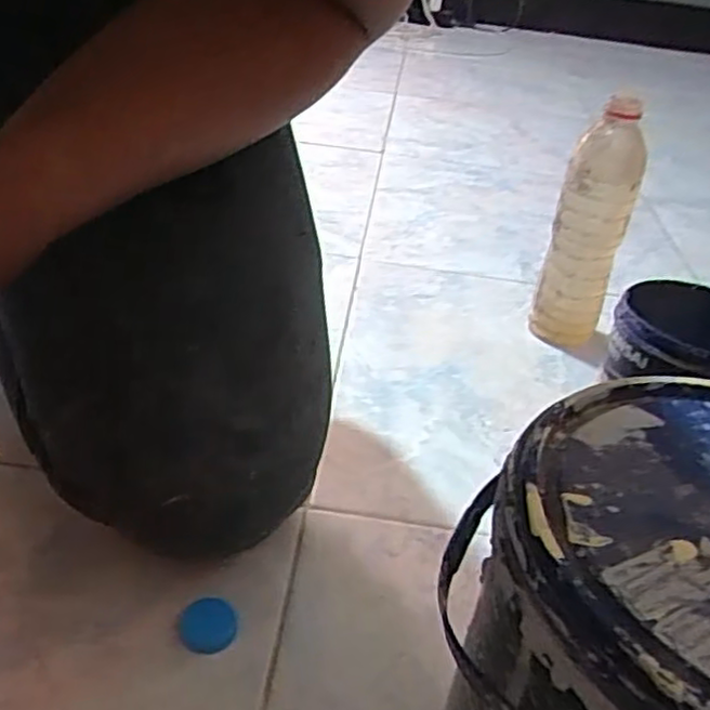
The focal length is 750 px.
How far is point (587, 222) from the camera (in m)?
0.647
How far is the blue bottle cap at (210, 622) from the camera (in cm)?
41.2
